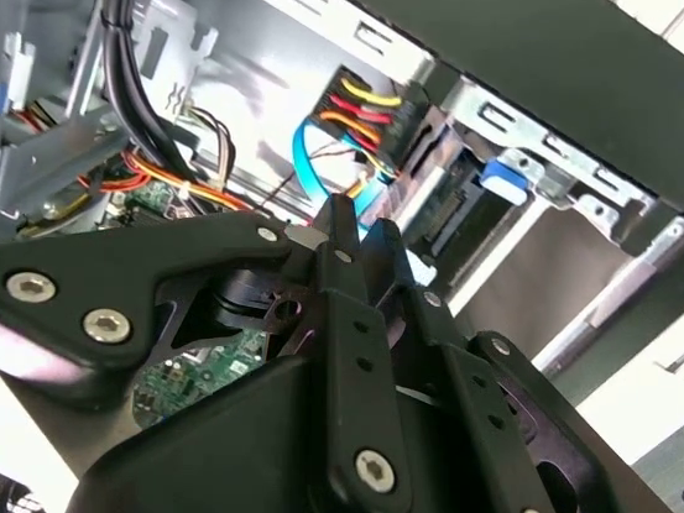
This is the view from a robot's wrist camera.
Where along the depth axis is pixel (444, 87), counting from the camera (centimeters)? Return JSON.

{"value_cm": 16}

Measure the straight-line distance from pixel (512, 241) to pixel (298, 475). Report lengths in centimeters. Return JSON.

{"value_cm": 15}

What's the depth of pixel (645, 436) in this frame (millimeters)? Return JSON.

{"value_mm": 452}

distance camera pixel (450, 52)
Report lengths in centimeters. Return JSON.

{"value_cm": 15}

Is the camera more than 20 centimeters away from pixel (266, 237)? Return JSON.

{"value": false}

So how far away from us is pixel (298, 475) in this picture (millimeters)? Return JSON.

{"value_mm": 66}

